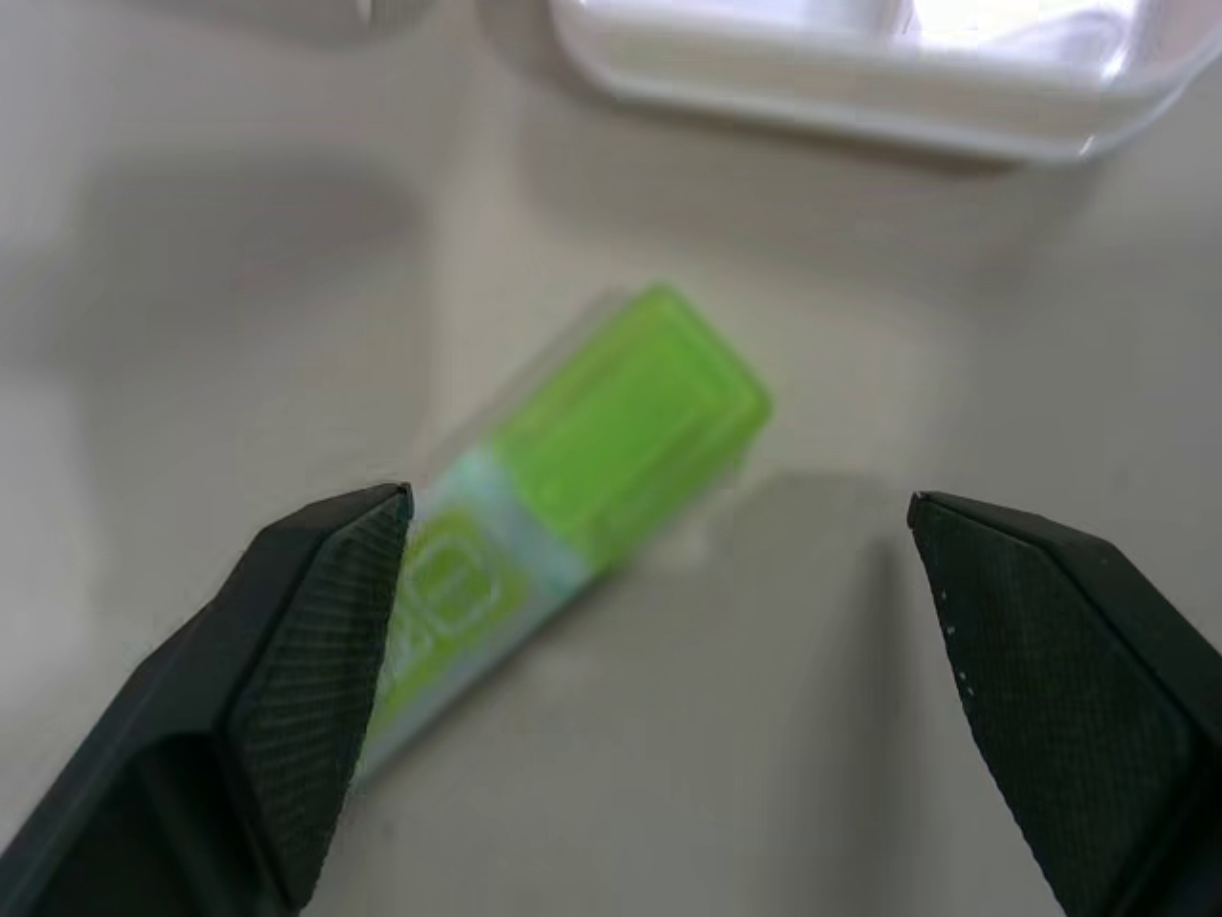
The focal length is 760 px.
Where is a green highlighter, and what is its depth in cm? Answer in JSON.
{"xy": [655, 405], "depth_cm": 10.7}
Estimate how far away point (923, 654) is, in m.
0.107
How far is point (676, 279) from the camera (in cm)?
11.4
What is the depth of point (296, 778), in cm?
6.6
